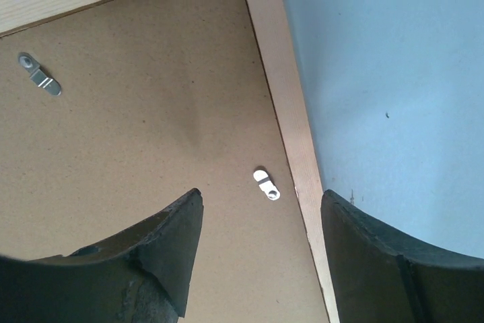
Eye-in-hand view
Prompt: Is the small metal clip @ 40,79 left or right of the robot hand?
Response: Left

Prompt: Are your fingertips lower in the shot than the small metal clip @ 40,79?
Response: Yes

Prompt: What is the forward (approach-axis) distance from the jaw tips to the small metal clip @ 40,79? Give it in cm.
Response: 4.3 cm

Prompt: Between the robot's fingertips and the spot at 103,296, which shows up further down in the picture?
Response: The spot at 103,296

